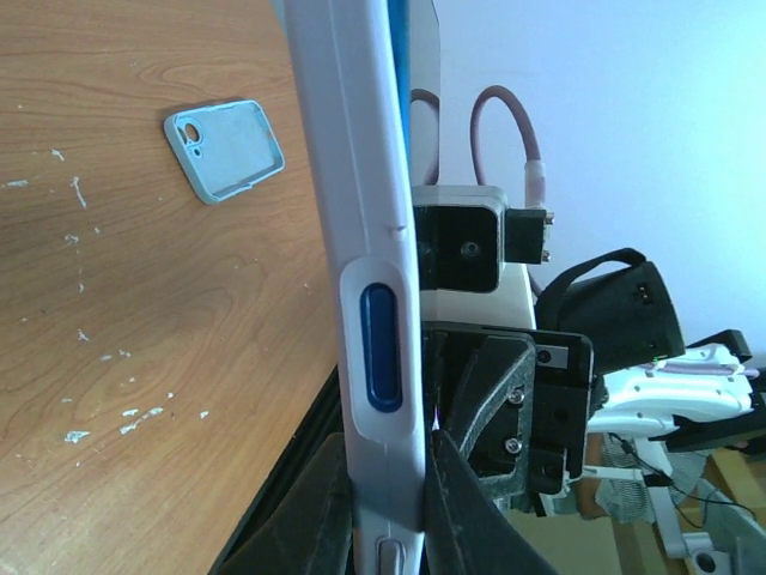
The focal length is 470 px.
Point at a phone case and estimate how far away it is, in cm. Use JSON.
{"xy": [228, 150], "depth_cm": 43.0}
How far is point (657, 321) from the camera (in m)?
0.25
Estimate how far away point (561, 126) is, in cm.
62.2
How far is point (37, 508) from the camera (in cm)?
22.0
